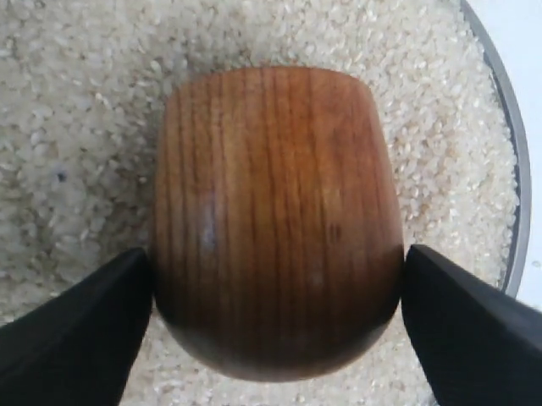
* **est. distance the cup at (275,219) to the point at (22,292):** 9 cm
* **est. distance the point at (412,47) to the point at (240,201):** 12 cm
* **est. distance the point at (517,277) to the point at (120,191):** 17 cm
* **est. distance the point at (515,117) to the point at (125,101):** 16 cm
